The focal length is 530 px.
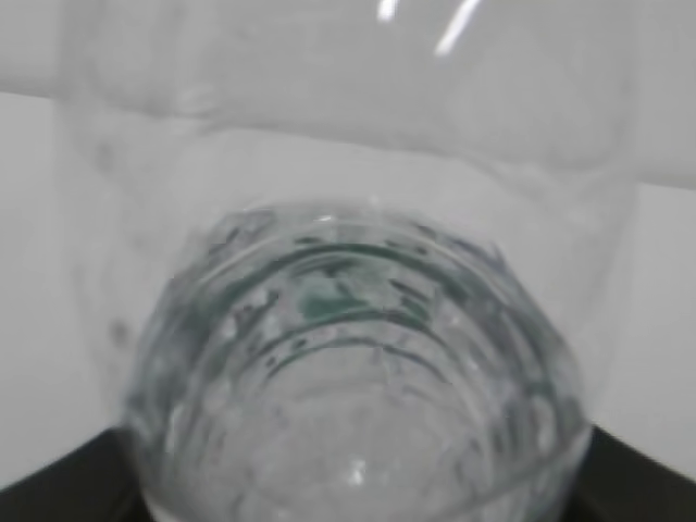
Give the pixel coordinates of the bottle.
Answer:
(359,359)

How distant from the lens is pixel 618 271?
0.298 m

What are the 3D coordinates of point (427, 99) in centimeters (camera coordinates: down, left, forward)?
(-10.4, -5.7, 39.2)

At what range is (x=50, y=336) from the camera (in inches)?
9.55

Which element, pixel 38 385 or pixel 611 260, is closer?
pixel 38 385

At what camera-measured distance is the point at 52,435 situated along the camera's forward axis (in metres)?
0.202

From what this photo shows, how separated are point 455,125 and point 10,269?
0.968ft

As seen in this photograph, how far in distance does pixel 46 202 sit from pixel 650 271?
0.358m

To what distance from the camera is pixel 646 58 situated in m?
0.344

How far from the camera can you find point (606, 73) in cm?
36.2

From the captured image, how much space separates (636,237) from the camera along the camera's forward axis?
325mm

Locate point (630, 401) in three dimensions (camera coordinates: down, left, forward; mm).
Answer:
(67, -116, 223)

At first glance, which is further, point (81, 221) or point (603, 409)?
point (81, 221)

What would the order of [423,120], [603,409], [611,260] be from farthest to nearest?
[423,120] > [611,260] > [603,409]

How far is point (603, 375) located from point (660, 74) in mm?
220

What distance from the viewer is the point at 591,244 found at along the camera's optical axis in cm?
32.1

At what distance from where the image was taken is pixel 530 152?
1.264 ft

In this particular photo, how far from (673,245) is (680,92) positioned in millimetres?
107
